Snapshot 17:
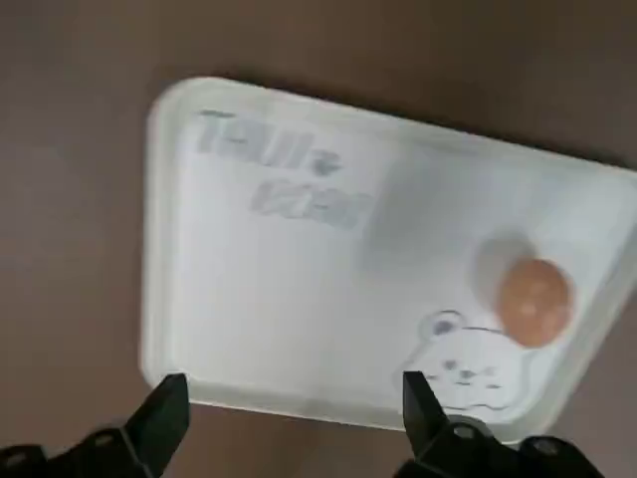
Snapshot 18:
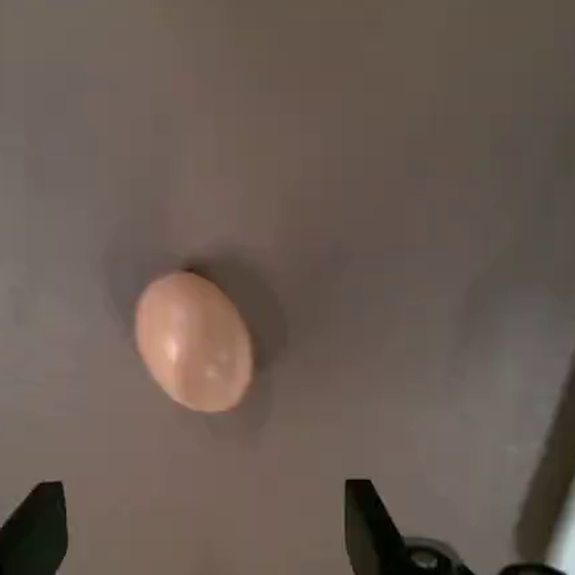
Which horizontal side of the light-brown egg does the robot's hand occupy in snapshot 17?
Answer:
left
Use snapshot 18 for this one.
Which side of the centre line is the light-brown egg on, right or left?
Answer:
left
